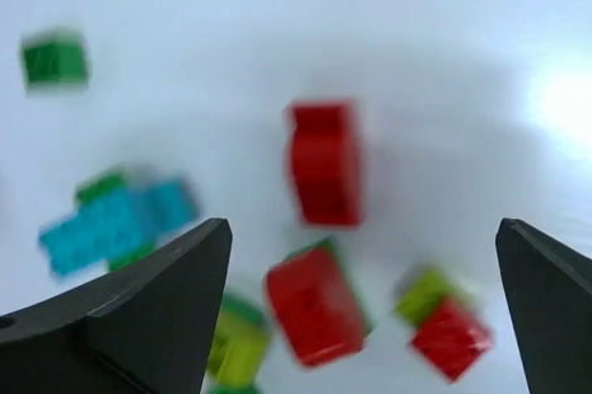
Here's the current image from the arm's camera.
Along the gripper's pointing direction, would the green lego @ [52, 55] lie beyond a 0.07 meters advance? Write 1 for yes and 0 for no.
1
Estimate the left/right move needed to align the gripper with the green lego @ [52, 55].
left 0.202 meters
